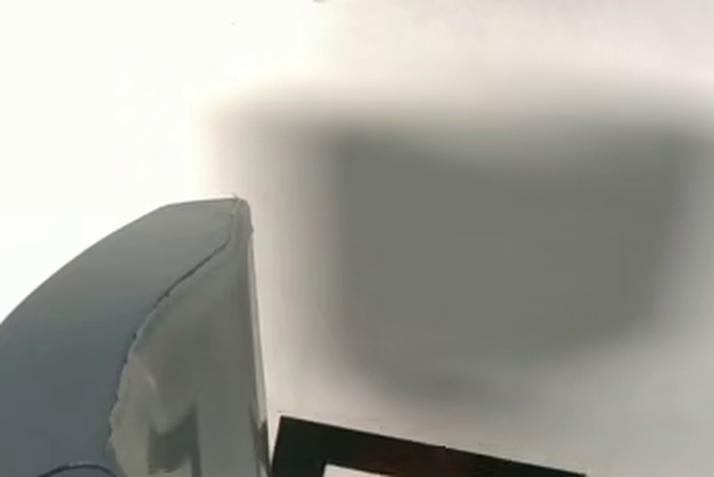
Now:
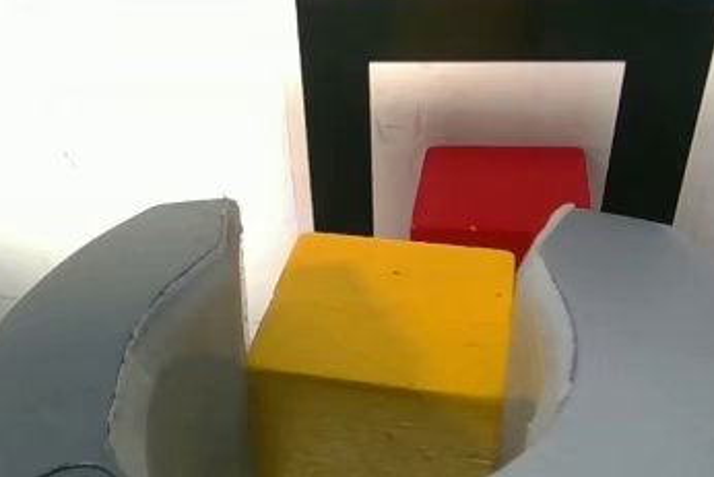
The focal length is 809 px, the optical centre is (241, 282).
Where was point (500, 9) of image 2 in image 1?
[430, 457]
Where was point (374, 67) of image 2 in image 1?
[329, 467]
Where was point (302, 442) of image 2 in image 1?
out of view
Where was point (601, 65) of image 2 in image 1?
out of view
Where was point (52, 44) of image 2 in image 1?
hidden
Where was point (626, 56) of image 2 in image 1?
out of view
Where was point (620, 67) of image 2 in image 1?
out of view
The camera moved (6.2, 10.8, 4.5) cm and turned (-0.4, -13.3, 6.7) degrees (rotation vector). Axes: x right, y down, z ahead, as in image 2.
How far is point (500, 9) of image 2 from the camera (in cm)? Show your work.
In image 1: (430, 457)
Lens distortion: small
With the camera's turn undone = (430, 457) rotated by (0.4, 13.3, -6.7) degrees = (664, 430)
Shift in y = 430 - 9 = 421 px
Pixels from centre = 430 - 282 = 148 px
Depth = (focal length * move down - pixels from centre * move ahead) / shift = (809 * 10.8 - 148 * 4.5) / 421 = (8737.2 - 666) / 421 = 8071.2 / 421 = 19.2 cm
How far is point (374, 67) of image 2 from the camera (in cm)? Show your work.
In image 1: (329, 467)
Lens distortion: small
With the camera's turn undone = (329, 467) rotated by (0.4, 13.3, -6.7) degrees = (549, 448)
Shift in y = 448 - 67 = 381 px
Pixels from centre = 448 - 282 = 166 px
Depth = (focal length * move down - pixels from centre * move ahead) / shift = (809 * 10.8 - 166 * 4.5) / 381 = (8737.2 - 747) / 381 = 7990.2 / 381 = 21.0 cm
